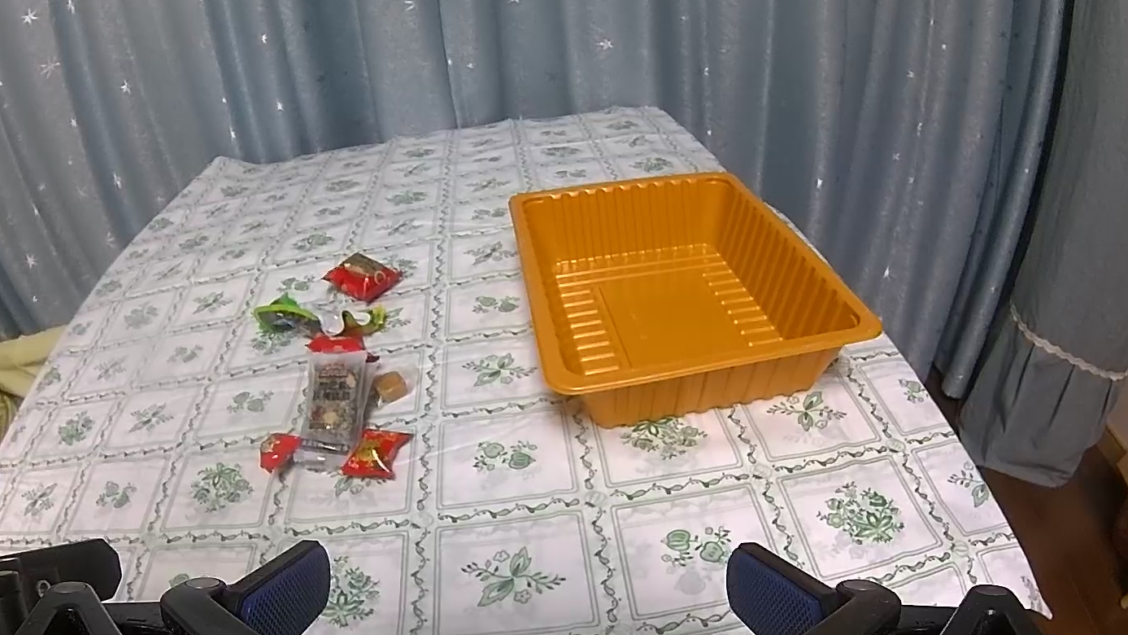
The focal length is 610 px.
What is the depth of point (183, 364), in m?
0.51
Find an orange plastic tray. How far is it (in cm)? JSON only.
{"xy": [672, 291], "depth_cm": 50.2}
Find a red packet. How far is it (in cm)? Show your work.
Pixel: (378, 446)
Edge pixels: (365, 477), (385, 430)
Span in pixels = sqrt((385 - 365)^2 + (477 - 430)^2) = 51 px
True span: about 3.4 cm
Distance from the camera = focal length * true span / span in pixels = 610 * 3.4 / 51 = 40.7 cm
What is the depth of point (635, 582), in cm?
30.8
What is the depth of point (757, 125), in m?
1.01
